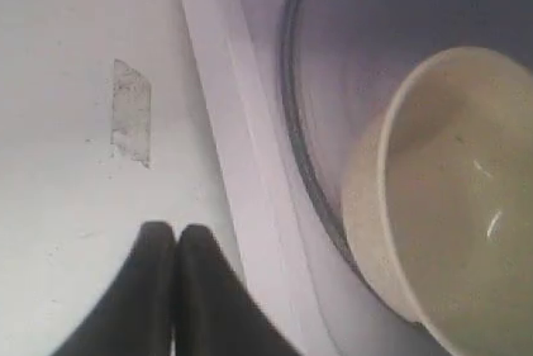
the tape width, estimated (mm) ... 19
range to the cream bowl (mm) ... 318
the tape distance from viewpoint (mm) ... 305
